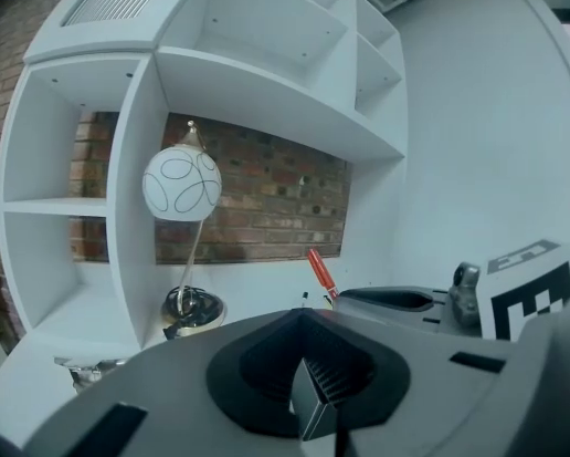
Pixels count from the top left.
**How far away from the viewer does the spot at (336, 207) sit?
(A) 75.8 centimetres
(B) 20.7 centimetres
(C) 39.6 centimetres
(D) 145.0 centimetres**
A

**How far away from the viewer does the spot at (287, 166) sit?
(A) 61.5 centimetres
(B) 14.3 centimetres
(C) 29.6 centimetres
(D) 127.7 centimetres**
A

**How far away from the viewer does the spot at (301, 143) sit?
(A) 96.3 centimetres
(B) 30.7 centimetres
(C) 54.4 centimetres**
C

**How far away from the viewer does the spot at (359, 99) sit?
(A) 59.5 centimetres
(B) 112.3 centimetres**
A

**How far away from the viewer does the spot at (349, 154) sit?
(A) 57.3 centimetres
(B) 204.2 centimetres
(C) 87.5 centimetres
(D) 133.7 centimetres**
A

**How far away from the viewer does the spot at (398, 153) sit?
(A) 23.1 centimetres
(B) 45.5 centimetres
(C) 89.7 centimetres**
B

